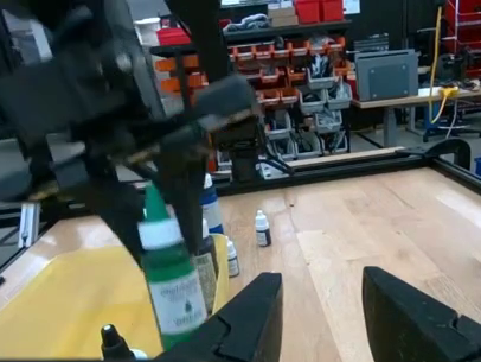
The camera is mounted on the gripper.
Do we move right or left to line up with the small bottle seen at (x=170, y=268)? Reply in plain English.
Left, judging by the image.
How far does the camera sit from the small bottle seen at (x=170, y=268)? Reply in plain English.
243mm.
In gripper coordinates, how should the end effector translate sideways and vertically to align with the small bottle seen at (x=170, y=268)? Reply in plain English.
Go 85mm left and 61mm down.
